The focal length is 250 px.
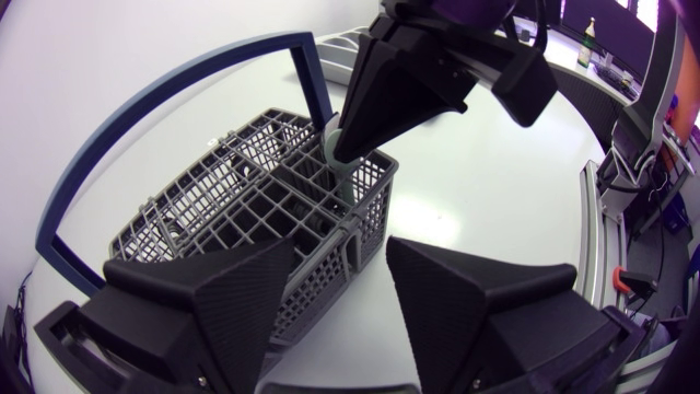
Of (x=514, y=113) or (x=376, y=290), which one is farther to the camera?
(x=376, y=290)

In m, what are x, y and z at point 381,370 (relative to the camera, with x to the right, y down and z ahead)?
(0.037, 0.173, 0.173)

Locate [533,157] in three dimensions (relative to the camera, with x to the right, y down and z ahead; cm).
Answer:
(32.5, -3.6, 32.3)

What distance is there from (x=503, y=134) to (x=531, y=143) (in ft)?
0.192

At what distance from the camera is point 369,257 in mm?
236

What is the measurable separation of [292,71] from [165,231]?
0.532 meters

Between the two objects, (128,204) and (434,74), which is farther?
(128,204)

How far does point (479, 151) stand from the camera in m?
0.340

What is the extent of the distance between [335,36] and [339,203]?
0.584m

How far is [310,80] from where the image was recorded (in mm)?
160

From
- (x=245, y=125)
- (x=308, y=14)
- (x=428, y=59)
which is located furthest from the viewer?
(x=308, y=14)

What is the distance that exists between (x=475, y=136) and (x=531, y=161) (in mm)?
108

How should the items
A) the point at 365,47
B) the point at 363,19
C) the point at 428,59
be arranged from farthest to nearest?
the point at 363,19, the point at 365,47, the point at 428,59

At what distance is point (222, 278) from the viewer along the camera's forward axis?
0.154 feet

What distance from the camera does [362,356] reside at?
184 mm

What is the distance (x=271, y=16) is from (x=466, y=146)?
0.712 metres

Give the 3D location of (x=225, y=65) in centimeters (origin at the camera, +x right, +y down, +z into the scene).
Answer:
(-5.7, -5.7, 10.6)

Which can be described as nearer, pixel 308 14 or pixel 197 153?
pixel 197 153

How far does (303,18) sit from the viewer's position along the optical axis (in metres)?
0.771

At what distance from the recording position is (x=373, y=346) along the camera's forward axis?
0.622 ft

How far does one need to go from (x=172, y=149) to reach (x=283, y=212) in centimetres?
41.7

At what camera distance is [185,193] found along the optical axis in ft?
0.587

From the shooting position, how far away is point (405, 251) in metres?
0.088
